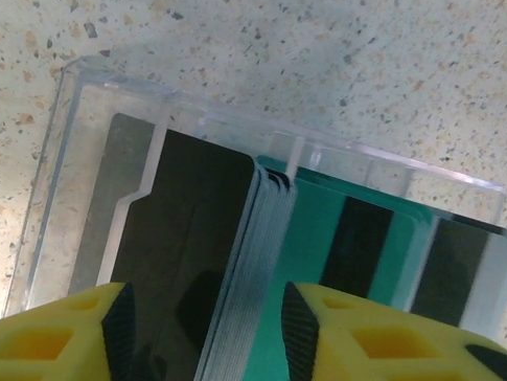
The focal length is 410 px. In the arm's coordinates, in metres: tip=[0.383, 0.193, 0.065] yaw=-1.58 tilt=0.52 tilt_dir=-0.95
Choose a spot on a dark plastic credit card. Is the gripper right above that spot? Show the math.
Dark plastic credit card: at (181, 230)
Where the gripper would land: (205, 298)
Offset right in the image ≈ -0.003 m
Offset up in the image ≈ 0.016 m
Image right, in the arm's axes = (cos(yaw), sin(yaw)) = (cos(-1.58), sin(-1.58)) = (-0.009, -1.000)
Image up, in the arm's axes = (-sin(yaw), cos(yaw)) = (1.000, -0.009)
Move = offset right × image right + offset up × image up = -0.003 × (-0.009, -1.000) + 0.016 × (1.000, -0.009) = (0.016, 0.003) m
Goal = tip + move = (0.383, 0.193) + (0.016, 0.003) = (0.399, 0.196) m
Length of the move = √(0.016² + 0.003²) = 0.016 m
Lined up (within 0.02 m)? 0.016 < 0.02, so yes
